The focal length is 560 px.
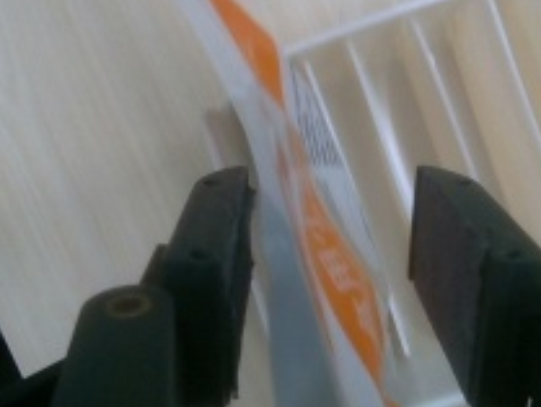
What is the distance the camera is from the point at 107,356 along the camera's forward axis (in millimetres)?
62

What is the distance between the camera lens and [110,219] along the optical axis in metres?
0.295

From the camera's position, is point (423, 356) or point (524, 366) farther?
point (423, 356)

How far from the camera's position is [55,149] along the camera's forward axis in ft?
0.974

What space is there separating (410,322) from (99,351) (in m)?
0.234

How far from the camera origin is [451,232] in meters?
0.087

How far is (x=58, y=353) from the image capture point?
0.299m

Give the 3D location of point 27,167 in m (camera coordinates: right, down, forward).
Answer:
(-0.129, -0.019, 0.299)

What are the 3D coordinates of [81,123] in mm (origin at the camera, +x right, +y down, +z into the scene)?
(-99, -42, 295)

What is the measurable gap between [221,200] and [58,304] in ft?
0.778

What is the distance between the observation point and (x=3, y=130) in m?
0.299

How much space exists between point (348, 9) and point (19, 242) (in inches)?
8.24

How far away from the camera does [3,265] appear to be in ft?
0.985

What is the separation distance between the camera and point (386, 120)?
274 millimetres

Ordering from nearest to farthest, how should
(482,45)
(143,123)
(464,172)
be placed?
(482,45), (464,172), (143,123)

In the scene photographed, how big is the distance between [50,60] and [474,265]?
0.274 metres

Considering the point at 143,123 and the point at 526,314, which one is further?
the point at 143,123

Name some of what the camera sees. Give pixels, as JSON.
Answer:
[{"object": "packet", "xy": [322, 263]}]
